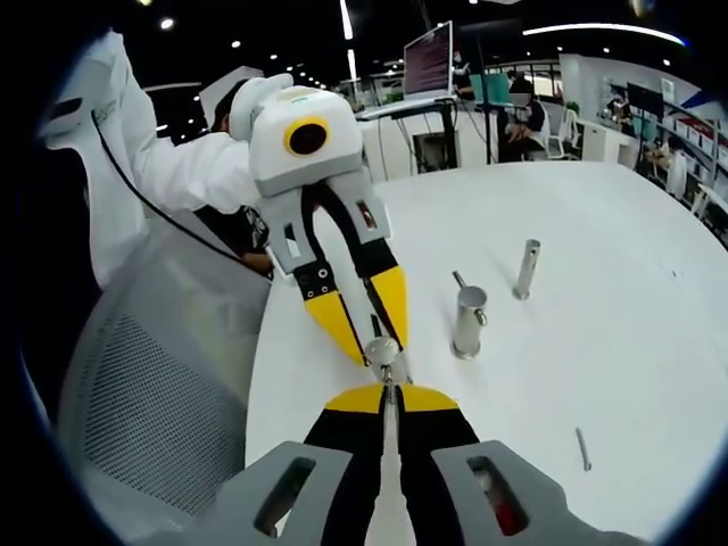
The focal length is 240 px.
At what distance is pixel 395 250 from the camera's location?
0.312m

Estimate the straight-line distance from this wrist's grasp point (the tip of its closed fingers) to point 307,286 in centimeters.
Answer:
7.4

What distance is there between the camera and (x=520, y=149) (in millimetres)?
1735

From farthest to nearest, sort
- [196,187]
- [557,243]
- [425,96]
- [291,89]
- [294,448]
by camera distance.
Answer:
[425,96], [557,243], [196,187], [291,89], [294,448]

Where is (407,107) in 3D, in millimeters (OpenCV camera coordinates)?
(69, -416, 477)

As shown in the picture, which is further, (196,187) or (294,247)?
(196,187)

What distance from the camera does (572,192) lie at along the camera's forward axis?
357 mm

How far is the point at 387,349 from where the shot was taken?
0.128 metres

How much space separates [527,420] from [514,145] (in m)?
2.372

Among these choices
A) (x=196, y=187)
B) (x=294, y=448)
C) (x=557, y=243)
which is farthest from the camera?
(x=557, y=243)

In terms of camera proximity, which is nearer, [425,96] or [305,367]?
[305,367]

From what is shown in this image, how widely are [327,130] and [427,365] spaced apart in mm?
182

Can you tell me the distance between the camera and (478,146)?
5.606 ft

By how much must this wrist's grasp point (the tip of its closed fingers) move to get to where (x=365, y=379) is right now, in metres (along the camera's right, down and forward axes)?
(-0.015, 0.020, 0.061)

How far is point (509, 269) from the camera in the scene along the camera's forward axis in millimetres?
245

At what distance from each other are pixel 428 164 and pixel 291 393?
99.24 inches

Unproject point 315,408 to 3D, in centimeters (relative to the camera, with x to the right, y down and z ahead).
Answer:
(-5.1, 10.5, 17.3)

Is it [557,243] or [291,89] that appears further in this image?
[557,243]

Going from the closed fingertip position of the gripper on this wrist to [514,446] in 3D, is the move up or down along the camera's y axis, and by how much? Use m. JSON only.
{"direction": "down", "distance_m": 0.053}

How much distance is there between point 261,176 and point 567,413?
0.885 ft

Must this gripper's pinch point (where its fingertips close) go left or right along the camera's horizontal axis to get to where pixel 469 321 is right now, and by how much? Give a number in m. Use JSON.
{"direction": "right", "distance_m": 0.055}

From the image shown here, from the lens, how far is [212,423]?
0.551 feet

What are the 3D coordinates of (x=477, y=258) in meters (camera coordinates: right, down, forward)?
(0.115, -0.025, 0.268)

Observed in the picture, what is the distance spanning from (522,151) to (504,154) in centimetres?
19.6

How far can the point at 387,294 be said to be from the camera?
0.461ft

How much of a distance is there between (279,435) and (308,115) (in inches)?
8.89

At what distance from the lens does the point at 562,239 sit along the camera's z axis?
0.858 ft
